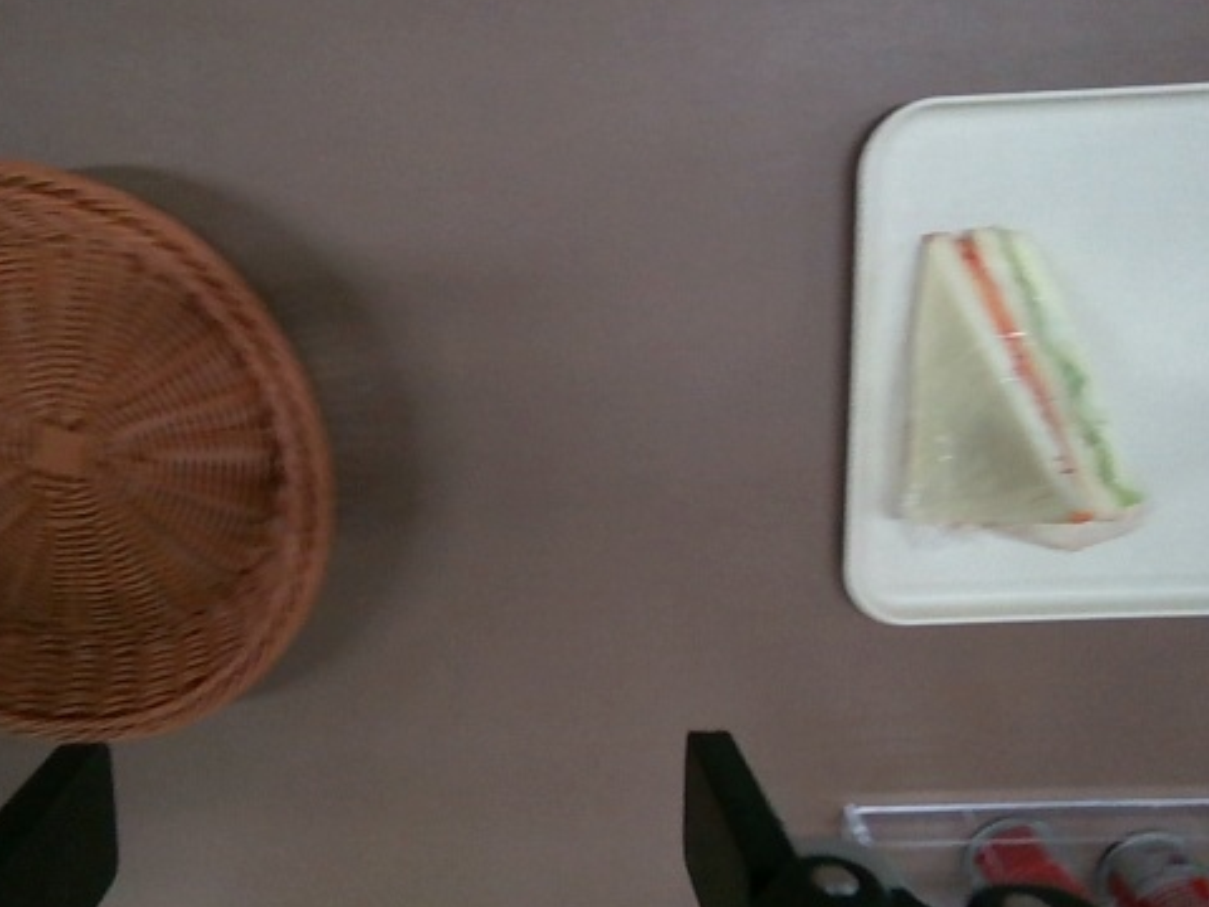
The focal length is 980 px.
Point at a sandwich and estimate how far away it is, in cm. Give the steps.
Location: (1008, 389)
Edges: (1017, 537), (1040, 263)
Size in the image = sqrt((1040 - 1017)^2 + (537 - 263)^2) = 275 px
True size: about 14.1 cm
Depth = focal length * true size / size in the image = 980 * 14.1 / 275 = 50.2 cm
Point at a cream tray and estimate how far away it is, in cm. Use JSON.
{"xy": [1182, 200], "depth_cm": 45.3}
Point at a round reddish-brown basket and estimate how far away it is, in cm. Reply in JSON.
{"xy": [26, 442], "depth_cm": 50.3}
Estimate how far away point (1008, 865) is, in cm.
53.4
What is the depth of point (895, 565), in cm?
51.2
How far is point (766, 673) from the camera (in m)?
0.54
